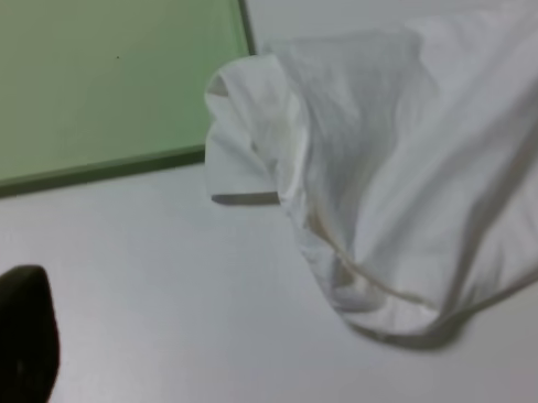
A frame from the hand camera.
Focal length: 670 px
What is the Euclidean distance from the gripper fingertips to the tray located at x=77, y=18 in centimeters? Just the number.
27.8
